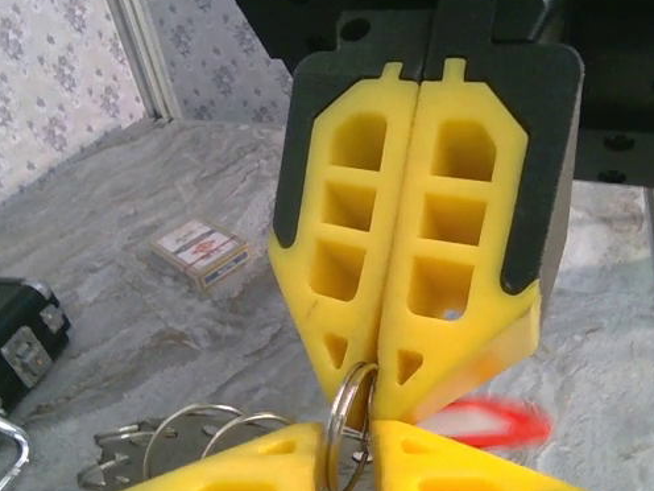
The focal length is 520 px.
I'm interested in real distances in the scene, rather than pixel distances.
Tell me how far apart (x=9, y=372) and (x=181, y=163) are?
0.373 meters

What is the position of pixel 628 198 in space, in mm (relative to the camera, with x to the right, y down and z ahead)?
(288, -45, 485)

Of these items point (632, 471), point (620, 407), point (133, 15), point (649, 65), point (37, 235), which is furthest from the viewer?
point (133, 15)

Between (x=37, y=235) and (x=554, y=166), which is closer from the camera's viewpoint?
(x=554, y=166)

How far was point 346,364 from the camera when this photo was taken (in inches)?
3.67

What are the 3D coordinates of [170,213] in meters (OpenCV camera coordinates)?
(-0.172, -0.035, 0.576)

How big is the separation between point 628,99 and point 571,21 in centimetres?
2.3

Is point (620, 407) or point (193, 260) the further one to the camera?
point (193, 260)

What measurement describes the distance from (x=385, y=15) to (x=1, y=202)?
69.7cm

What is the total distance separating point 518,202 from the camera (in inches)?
3.24

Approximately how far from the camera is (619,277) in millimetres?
400

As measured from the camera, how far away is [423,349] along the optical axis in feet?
0.287

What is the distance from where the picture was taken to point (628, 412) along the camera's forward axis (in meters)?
0.306

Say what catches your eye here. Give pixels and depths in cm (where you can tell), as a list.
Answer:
- thin metal ring (344, 420)
- card (201, 252): 47.2 cm

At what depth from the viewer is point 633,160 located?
4.78 inches

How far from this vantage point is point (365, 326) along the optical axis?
92 millimetres

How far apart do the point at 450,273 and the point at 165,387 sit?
1.086 ft

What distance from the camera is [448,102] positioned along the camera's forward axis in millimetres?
89
